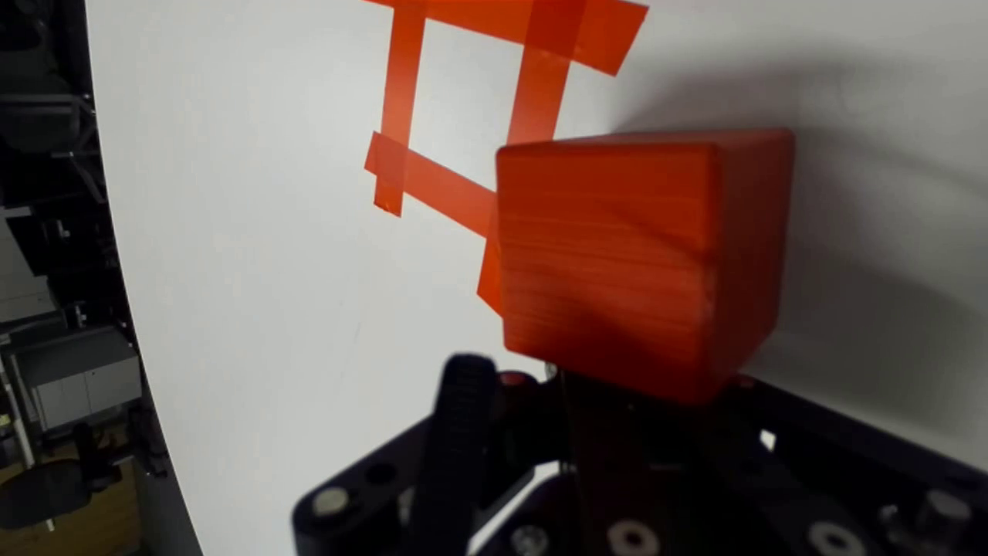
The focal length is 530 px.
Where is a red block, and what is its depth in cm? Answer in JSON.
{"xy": [644, 263], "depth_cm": 10.1}
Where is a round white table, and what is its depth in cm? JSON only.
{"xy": [248, 310], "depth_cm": 36.6}
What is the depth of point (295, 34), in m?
0.248
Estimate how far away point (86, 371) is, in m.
4.013
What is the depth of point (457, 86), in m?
0.189
